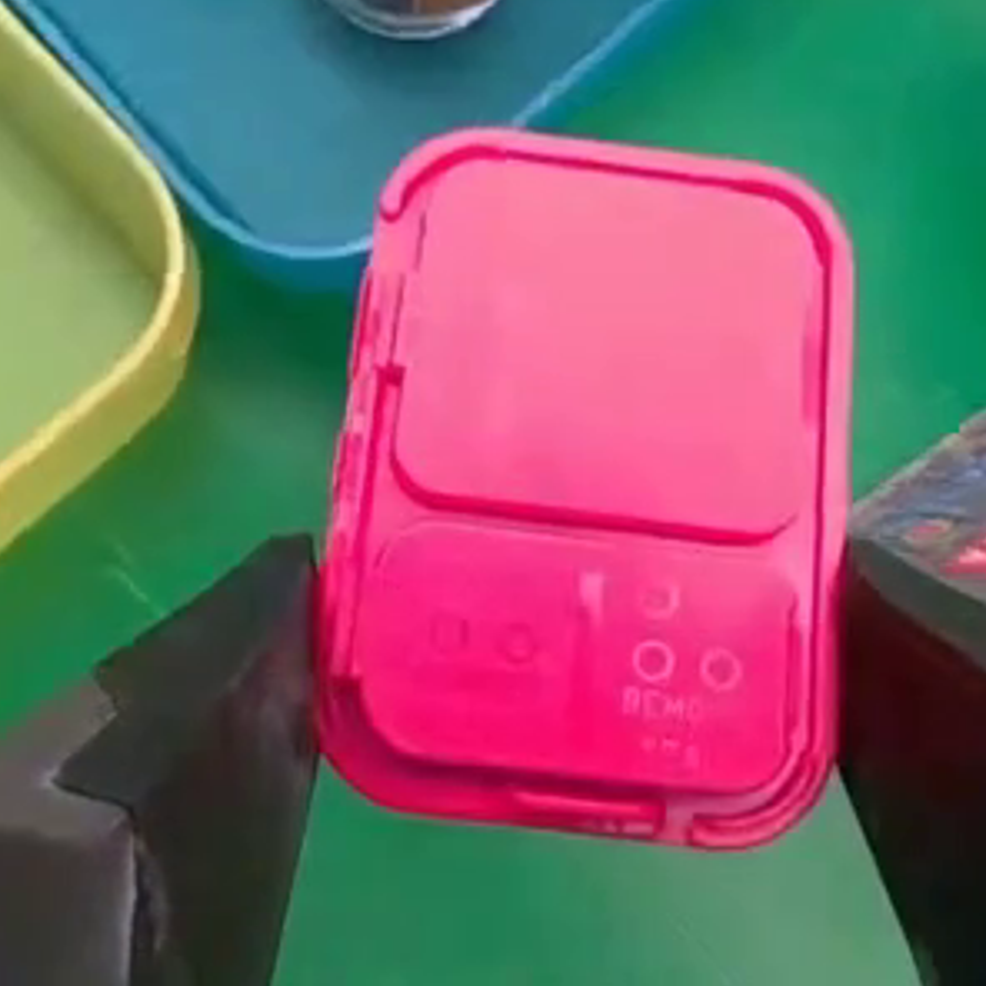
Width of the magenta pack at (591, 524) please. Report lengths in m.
0.044
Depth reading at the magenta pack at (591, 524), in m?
0.093
